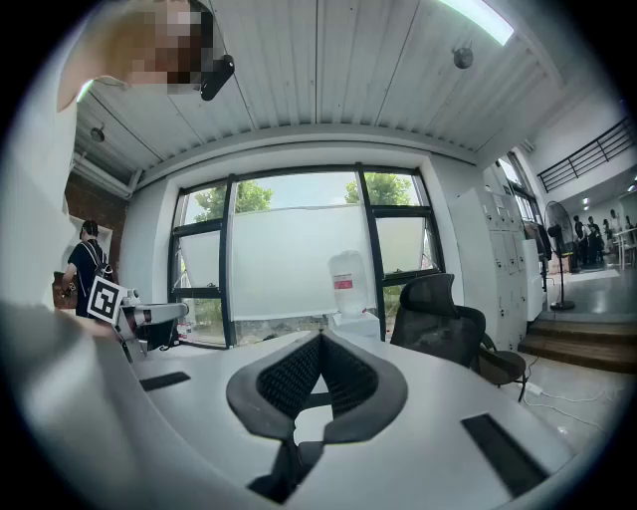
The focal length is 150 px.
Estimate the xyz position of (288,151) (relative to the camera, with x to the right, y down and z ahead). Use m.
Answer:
(-0.370, -1.177, 1.509)

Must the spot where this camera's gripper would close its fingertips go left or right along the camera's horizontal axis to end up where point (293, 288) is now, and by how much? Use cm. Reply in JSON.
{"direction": "left", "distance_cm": 29.3}

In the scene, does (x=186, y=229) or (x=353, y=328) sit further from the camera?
(x=186, y=229)

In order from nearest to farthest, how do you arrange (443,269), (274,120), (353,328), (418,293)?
(418,293), (353,328), (274,120), (443,269)

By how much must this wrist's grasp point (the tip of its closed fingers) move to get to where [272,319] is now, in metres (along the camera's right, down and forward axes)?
(-0.538, 0.682, 1.473)

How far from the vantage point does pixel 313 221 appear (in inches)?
67.75

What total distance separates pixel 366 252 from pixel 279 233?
1033 mm

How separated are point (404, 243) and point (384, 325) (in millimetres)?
1042

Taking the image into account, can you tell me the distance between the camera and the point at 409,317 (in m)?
0.686

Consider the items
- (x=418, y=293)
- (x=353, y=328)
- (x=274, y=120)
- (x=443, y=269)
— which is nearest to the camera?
(x=418, y=293)

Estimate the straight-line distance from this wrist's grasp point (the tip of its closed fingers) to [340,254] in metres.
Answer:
0.978

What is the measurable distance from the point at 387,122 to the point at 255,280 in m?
2.479

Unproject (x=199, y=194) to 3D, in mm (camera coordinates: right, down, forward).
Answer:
(-1741, -860, 1735)

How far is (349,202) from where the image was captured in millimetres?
1770

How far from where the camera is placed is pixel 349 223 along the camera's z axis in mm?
1732

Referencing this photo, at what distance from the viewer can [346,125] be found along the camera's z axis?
1.443 meters

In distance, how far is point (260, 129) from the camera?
4.570 feet

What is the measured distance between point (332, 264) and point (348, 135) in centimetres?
150.2

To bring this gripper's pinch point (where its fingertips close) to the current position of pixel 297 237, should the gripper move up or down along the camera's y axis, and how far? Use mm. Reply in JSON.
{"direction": "up", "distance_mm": 244}

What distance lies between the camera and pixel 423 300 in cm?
59.8

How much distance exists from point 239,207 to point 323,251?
1.206m

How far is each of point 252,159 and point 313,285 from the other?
1.646 meters

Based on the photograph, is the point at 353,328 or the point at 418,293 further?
the point at 353,328

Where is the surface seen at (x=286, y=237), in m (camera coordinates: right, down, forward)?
(-0.392, -0.192, 1.685)

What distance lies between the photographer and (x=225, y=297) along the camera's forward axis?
4.850ft

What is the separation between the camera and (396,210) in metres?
1.713
